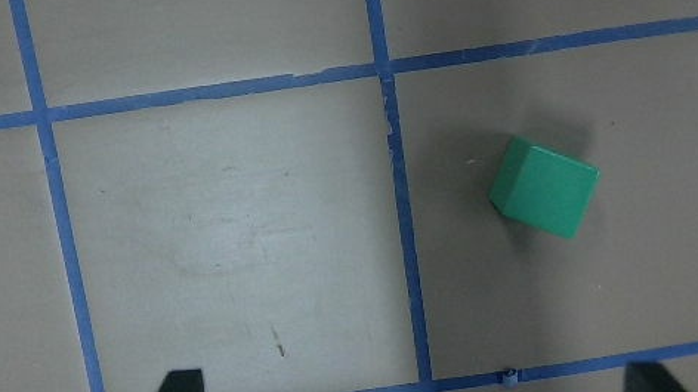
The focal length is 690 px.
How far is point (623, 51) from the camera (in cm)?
47.8
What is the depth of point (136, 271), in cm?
50.2
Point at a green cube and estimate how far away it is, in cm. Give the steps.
Location: (544, 187)
Opposite edges: (499, 171), (586, 205)
Apparent size = sqrt((586 - 499)**2 + (205 - 171)**2) = 93 px
True size ~ 6.0 cm
Depth = focal length * true size / apparent size = 690 * 6.0 / 93 = 44.5 cm
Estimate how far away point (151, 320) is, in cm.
51.0
